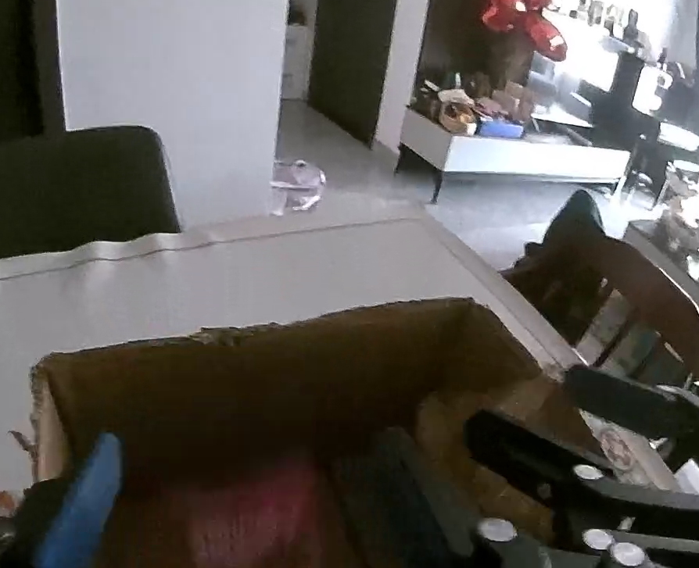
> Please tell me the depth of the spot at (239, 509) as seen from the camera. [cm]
26.4 centimeters
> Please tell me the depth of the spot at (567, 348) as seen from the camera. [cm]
49.7 centimeters
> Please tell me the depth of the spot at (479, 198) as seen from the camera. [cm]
257.7 centimeters
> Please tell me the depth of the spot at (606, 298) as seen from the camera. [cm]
64.4 centimeters
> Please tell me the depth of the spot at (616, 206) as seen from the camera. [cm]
314.8 centimeters
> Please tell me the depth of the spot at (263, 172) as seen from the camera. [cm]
144.1 centimeters
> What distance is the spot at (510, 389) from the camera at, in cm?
24.9 centimeters
